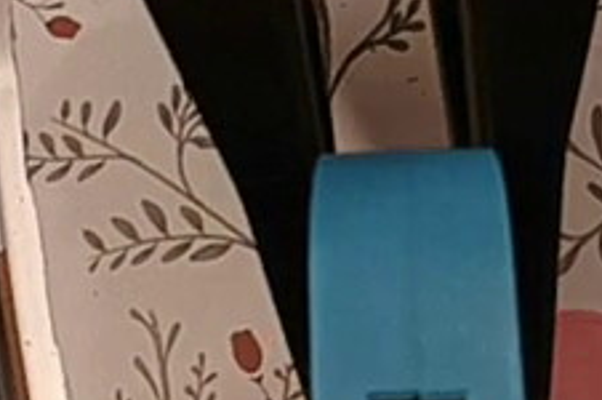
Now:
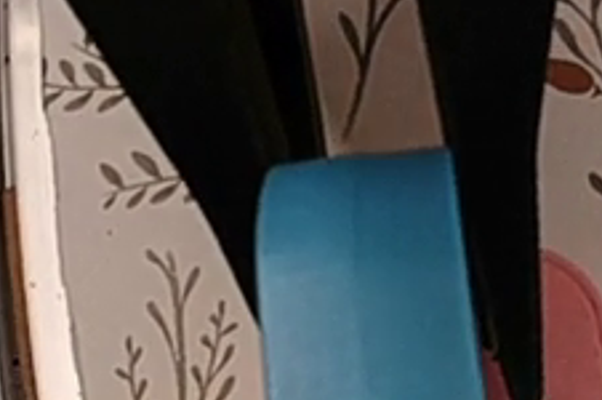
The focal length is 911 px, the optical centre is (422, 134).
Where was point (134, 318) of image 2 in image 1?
[122, 372]
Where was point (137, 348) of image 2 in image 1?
[126, 399]
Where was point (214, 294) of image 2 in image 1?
[194, 347]
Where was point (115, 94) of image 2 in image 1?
[94, 163]
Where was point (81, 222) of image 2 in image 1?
[68, 285]
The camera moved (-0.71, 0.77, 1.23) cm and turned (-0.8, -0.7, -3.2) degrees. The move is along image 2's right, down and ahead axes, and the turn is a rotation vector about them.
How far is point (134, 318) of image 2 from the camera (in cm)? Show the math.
In image 1: (122, 372)
Lens distortion: too large to triangulate
Depth by eye ≈ 15.4 cm
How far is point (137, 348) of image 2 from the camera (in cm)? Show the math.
In image 1: (126, 399)
Lens distortion: too large to triangulate
Depth by eye ≈ 15.2 cm
